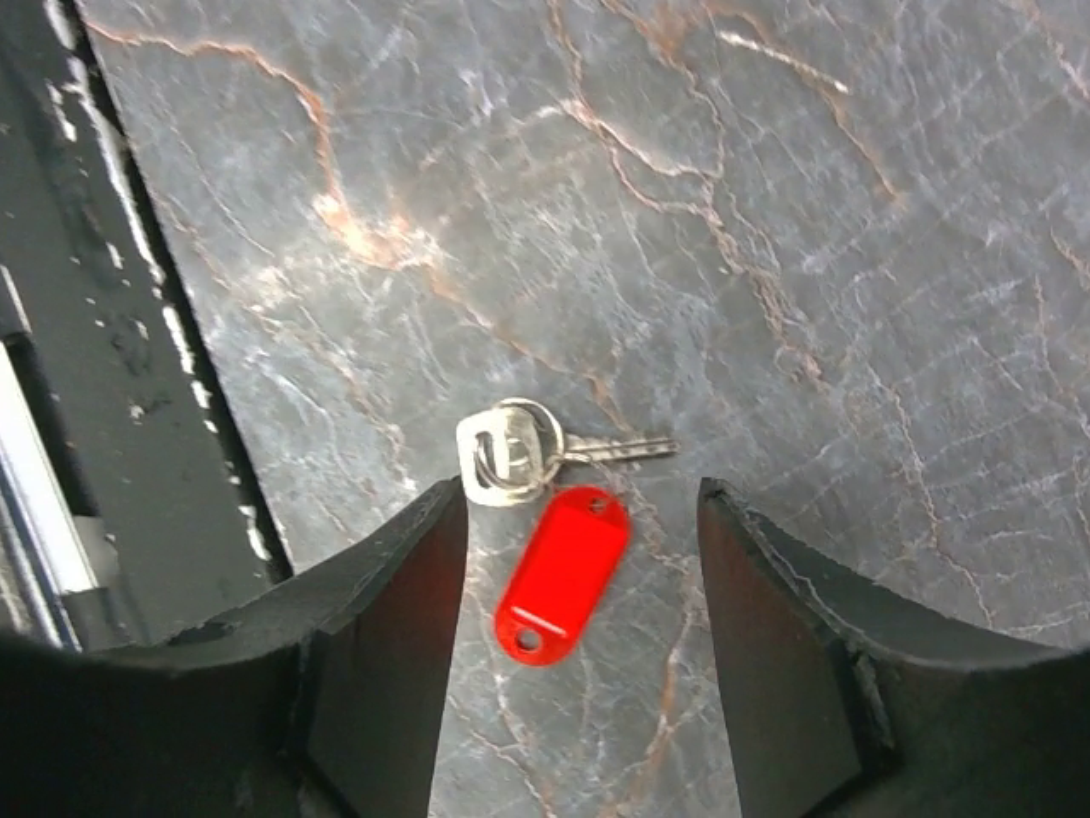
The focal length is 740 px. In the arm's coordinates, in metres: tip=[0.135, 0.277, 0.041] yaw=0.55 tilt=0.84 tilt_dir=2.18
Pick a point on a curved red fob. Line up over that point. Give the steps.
Curved red fob: pixel (564, 570)
Spot straight below the gripper: (591, 472)
Error right in the picture: about -0.006 m
Error up in the picture: about -0.023 m
Picture right, in the arm's axes = (cos(yaw), sin(yaw)) = (cos(0.55), sin(0.55)) = (0.853, 0.523)
Picture up, in the arm's axes = (-sin(yaw), cos(yaw)) = (-0.523, 0.853)
Move = error right * picture right + error up * picture up = -0.006 * (0.853, 0.523) + (-0.023) * (-0.523, 0.853) = (0.007, -0.023) m
Target = tip + move = (0.135, 0.277) + (0.007, -0.023) = (0.142, 0.254) m
Length of the move = sqrt(0.007^2 + (-0.023)^2) = 0.024 m
Lined up before the move (within 0.02 m)? 0.024 >= 0.02, so no
